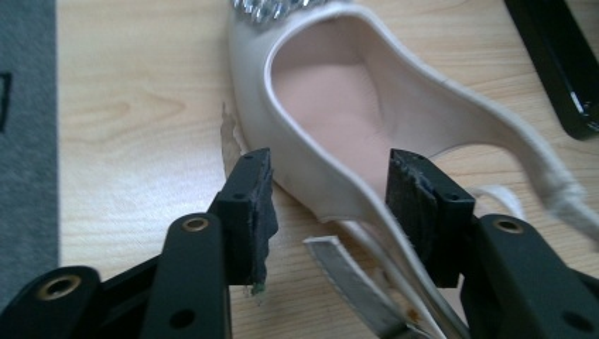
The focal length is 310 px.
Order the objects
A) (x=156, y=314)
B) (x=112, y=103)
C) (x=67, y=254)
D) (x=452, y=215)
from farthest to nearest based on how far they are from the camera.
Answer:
(x=112, y=103)
(x=67, y=254)
(x=452, y=215)
(x=156, y=314)

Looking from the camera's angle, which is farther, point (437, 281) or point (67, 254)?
point (67, 254)

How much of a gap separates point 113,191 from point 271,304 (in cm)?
8.6

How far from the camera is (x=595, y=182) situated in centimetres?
19.5

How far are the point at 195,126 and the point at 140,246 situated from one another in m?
0.060

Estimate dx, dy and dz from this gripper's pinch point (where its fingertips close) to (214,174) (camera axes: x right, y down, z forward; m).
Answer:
(-0.051, 0.000, 0.035)

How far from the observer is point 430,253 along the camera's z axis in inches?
3.09

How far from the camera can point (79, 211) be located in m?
0.130

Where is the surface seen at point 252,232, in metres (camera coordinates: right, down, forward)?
(-0.012, 0.015, 0.076)

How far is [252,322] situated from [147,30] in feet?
0.506

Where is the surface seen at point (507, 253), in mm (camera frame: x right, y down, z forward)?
(42, 17, 61)

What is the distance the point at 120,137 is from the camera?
14.2 centimetres

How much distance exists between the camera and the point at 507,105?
19.8 cm

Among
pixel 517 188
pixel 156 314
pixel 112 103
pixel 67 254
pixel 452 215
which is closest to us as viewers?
pixel 156 314

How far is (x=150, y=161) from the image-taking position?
0.465 feet

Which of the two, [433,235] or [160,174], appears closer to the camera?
[433,235]

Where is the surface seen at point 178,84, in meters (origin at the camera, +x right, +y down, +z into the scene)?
(-0.062, -0.044, 0.156)

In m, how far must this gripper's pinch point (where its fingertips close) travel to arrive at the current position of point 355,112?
0.071

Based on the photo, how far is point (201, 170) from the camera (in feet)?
0.477

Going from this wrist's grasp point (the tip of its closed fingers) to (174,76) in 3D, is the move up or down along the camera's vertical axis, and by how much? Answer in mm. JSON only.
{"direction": "up", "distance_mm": 49}

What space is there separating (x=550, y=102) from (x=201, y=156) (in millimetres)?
229

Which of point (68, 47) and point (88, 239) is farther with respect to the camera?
point (68, 47)

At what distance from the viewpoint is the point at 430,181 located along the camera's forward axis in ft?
0.273

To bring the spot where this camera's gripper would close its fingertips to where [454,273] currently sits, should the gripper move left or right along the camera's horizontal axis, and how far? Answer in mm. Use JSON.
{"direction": "right", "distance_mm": 30}

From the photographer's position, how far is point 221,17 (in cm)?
17.2

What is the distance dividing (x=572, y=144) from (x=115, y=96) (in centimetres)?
27.5

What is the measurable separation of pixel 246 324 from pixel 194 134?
0.295ft
